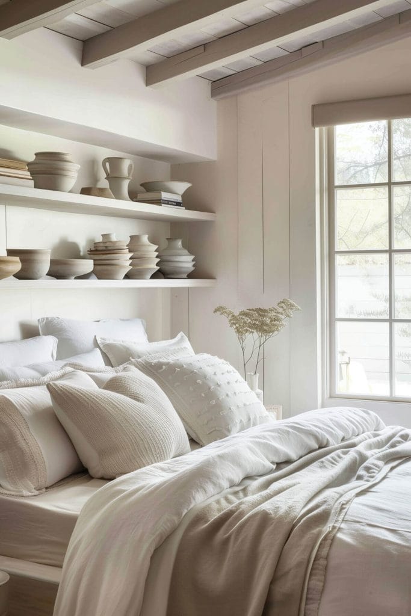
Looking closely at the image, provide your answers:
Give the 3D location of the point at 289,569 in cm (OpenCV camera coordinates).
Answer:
(22, 69, 186)

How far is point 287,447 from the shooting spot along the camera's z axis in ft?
8.58

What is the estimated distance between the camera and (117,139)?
12.6 ft

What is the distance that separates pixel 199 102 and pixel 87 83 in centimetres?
107

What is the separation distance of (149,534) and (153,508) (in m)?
0.08

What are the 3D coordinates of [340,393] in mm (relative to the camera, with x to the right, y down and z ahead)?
(853, 543, 4465)

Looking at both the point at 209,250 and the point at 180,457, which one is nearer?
the point at 180,457

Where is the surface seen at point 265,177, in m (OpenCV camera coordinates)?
(0.38, -0.84, 4.50)

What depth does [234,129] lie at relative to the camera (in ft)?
15.0

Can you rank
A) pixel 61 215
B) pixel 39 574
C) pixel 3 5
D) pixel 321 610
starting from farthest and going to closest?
pixel 61 215 > pixel 3 5 > pixel 39 574 > pixel 321 610

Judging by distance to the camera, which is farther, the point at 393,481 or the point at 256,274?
the point at 256,274

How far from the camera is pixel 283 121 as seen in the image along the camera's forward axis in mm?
4445

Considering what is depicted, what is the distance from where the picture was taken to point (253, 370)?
4.61 metres

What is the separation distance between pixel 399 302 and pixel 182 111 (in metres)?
1.75

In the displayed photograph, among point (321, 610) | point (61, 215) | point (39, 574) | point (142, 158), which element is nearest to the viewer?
point (321, 610)

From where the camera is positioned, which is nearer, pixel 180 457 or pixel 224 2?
pixel 180 457

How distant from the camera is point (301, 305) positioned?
174 inches

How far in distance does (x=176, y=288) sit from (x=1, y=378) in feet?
6.87

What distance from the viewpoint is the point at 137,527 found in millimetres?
1985

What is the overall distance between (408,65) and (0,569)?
11.3 ft

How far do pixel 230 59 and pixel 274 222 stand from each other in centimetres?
109

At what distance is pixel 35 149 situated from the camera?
3580 millimetres

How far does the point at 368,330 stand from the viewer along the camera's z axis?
4.37 m
